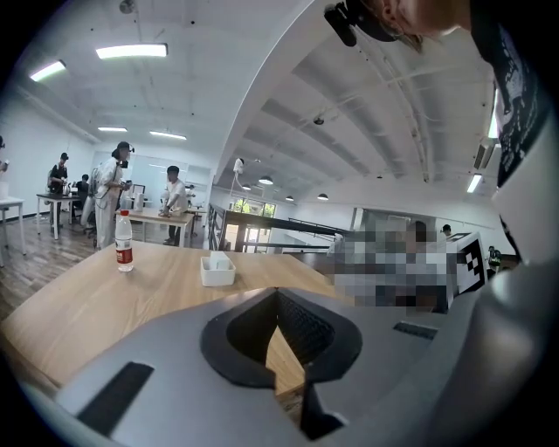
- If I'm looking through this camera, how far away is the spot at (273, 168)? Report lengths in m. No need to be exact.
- 5.72 metres.
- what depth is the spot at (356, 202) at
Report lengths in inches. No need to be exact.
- 200 inches.
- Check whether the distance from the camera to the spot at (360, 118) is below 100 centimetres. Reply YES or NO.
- NO.
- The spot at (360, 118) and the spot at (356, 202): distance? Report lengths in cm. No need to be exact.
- 358 centimetres.
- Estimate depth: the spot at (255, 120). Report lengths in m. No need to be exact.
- 3.07 metres.
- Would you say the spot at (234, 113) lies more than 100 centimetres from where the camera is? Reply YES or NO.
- YES.
